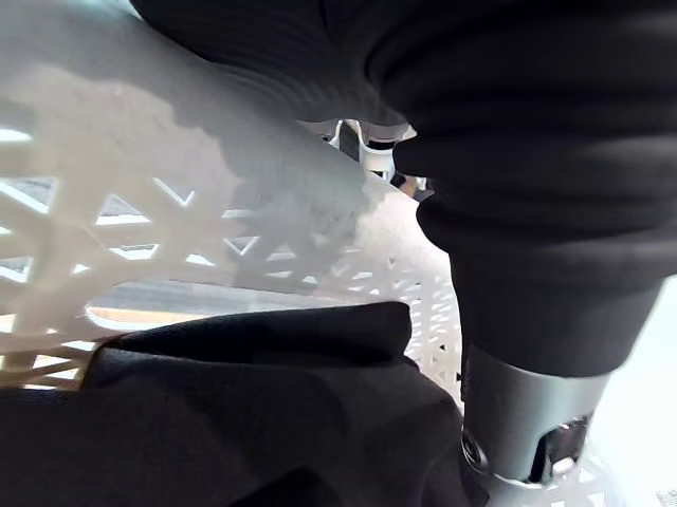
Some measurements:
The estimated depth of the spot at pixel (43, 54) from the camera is 0.057 meters.
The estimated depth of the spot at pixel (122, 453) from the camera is 0.066 meters.
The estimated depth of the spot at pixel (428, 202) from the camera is 0.072 meters.
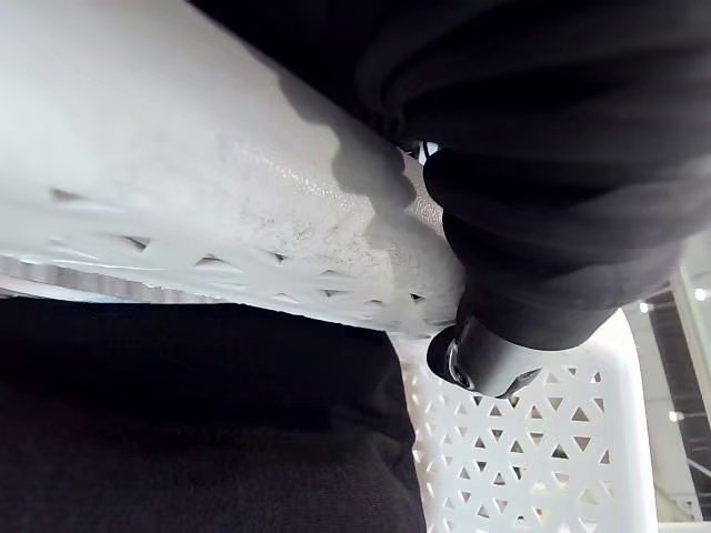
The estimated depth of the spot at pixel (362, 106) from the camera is 0.064 meters.
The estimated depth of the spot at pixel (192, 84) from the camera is 0.047 meters.
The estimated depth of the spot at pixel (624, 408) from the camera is 0.131 meters.
